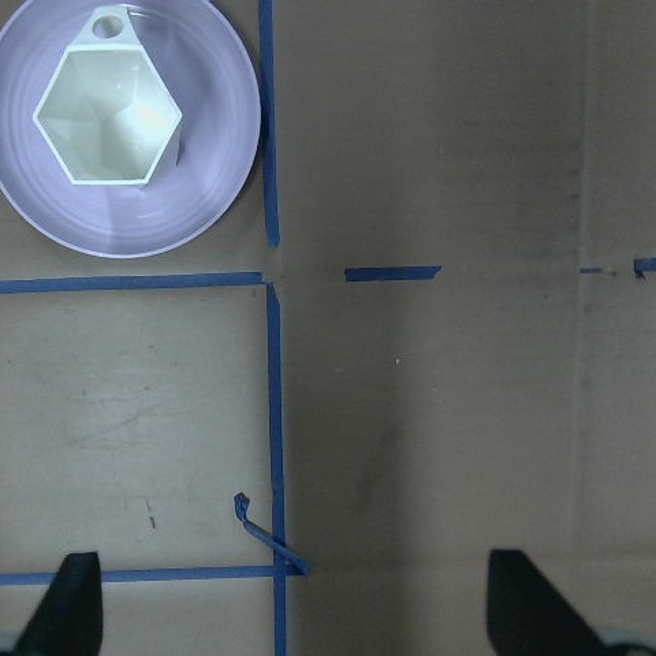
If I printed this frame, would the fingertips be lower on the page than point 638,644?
No
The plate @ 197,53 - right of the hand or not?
No
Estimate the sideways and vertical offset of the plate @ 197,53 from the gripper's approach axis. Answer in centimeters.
5.0 to the left and 22.6 up
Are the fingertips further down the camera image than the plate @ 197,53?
Yes
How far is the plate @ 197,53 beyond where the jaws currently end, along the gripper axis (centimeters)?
32.4
